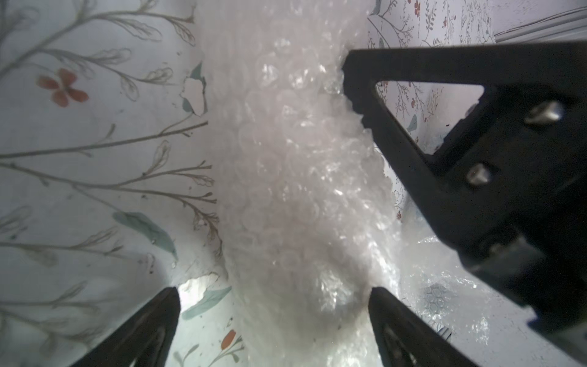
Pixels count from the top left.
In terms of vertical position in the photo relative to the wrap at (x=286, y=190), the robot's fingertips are further down.
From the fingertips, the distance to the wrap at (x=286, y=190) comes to 5cm.
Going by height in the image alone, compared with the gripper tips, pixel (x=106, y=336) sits lower.
